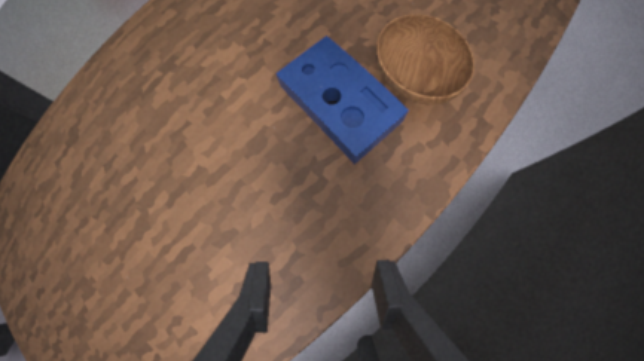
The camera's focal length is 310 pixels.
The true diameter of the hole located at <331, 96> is 2.3 cm.
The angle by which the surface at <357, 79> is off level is 1 deg.
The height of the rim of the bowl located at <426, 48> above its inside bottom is 4.9 cm.
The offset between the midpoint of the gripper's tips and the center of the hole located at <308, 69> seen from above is 21.8 cm.
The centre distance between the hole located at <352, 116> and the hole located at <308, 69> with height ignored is 8.3 cm.
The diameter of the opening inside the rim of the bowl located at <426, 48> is 12.0 cm.
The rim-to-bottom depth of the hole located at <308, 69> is 0.8 cm.
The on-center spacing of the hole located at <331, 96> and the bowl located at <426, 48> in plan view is 12.9 cm.
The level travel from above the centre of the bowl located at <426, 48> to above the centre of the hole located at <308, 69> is 14.7 cm.
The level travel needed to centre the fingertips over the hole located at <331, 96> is 17.8 cm.
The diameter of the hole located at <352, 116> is 2.7 cm.
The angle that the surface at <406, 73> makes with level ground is 1 deg.
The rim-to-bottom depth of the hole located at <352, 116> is 0.8 cm.
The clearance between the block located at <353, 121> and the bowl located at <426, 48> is 0.6 cm.
